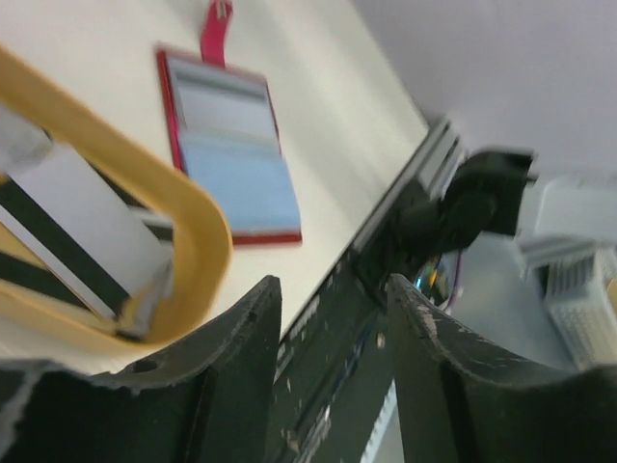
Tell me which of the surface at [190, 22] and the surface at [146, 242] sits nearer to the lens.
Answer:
surface at [146, 242]
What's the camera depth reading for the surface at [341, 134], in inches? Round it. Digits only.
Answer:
18
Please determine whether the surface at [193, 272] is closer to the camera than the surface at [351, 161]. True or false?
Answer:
True.
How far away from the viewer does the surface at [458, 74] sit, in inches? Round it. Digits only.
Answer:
25
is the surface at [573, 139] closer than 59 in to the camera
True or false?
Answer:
True.
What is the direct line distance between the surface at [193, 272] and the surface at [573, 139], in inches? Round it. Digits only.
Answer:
23
